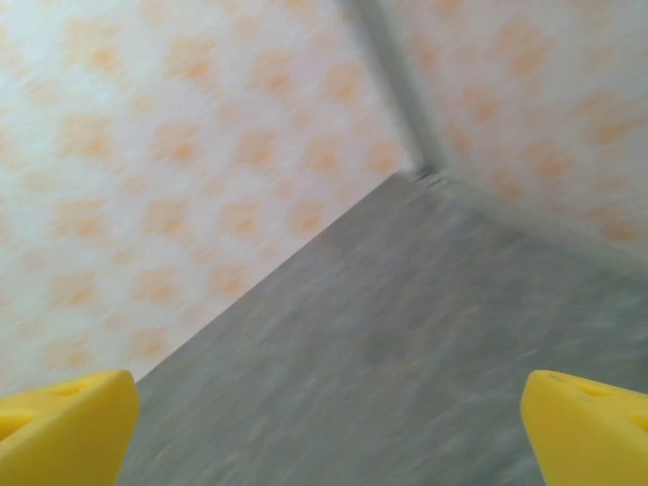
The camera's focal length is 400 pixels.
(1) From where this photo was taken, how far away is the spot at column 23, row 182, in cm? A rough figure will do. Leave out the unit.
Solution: 42
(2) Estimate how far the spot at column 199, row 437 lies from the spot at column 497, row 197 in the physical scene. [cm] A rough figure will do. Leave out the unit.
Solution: 44
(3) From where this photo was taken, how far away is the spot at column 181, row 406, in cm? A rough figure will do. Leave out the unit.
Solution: 47
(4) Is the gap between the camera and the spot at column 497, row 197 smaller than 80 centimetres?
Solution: yes
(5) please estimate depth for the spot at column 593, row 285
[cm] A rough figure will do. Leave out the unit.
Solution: 33
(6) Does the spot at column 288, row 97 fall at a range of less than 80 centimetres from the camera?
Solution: yes
